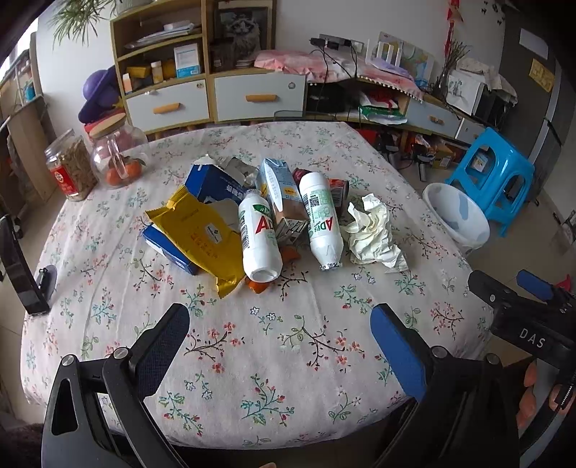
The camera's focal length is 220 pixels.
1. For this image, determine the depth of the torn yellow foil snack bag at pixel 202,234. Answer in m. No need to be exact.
0.23 meters
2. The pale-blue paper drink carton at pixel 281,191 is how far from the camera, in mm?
261 millimeters
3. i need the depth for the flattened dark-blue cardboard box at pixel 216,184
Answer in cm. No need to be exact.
26 centimeters
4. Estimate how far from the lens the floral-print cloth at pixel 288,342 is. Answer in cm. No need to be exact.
20 centimeters
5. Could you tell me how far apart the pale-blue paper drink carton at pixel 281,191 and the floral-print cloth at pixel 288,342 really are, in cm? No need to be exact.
17 centimeters
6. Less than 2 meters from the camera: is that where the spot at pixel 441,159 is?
yes
